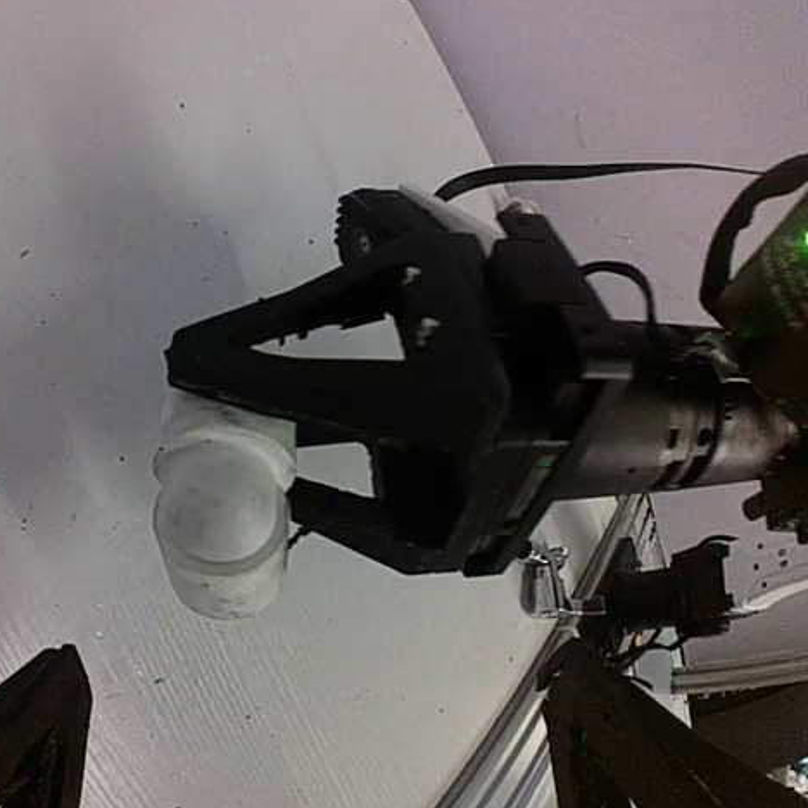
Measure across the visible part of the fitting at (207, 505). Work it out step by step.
Actual size ≈ 3.3 cm
Opposite edges: (157, 502), (289, 512)
Size in the image = √((289 - 157)² + (512 - 502)²) = 132 px
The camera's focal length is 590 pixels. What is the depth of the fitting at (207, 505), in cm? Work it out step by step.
Depth = focal length × actual size / size in the image = 590 × 3.3 / 132 = 14.8 cm
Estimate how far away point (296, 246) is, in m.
0.349
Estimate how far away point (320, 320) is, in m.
0.157
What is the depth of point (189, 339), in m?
0.150
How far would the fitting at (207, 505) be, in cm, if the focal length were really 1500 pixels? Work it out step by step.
Depth = focal length × actual size / size in the image = 1500 × 3.3 / 132 = 37.5 cm
